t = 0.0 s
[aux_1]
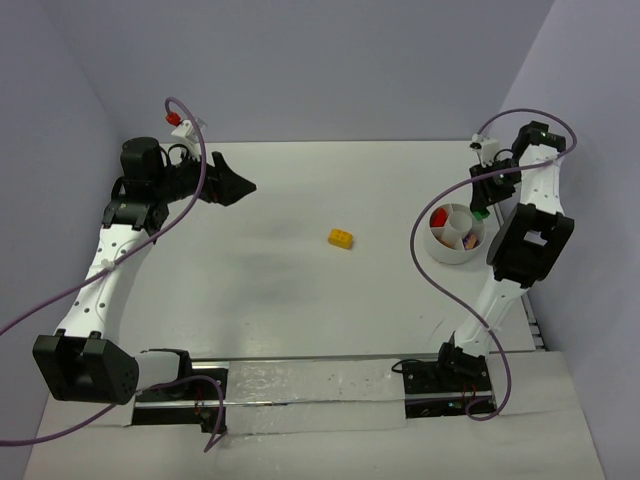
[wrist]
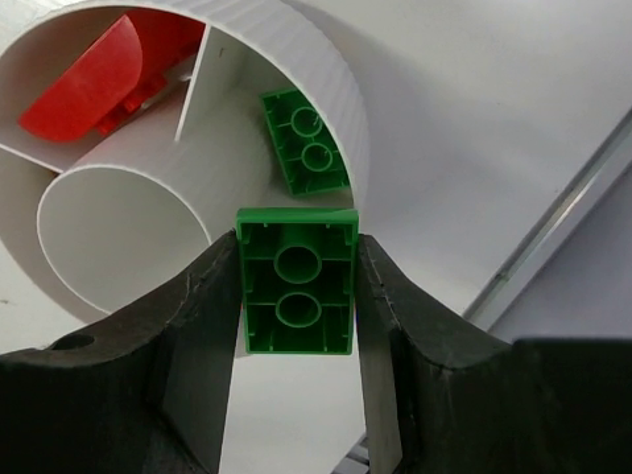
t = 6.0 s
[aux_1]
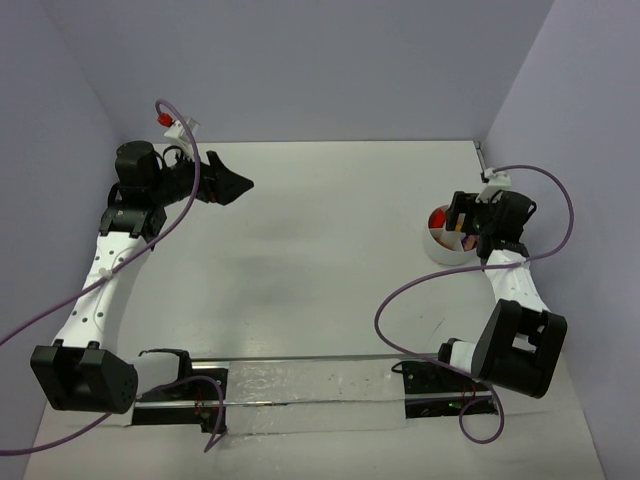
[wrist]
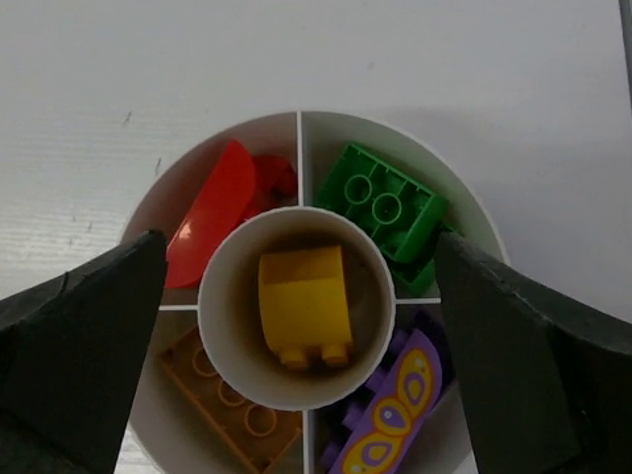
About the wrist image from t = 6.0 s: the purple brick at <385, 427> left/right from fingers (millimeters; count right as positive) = 30
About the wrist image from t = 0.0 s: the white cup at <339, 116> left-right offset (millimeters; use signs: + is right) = 13
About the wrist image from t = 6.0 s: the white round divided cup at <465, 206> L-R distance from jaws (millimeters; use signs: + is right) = 61
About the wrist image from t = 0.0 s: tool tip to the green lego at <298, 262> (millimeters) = 6
